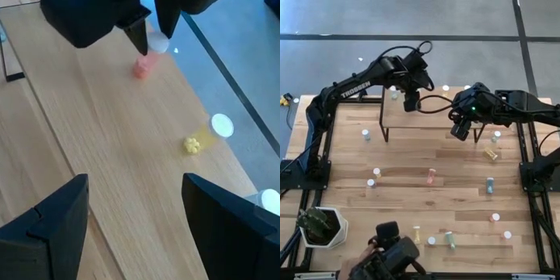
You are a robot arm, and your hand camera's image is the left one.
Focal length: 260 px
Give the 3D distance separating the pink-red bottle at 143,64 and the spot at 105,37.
approx. 7cm
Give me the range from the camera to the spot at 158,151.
approx. 31cm
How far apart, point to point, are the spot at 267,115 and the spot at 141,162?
approx. 189cm
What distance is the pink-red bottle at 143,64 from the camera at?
approx. 32cm
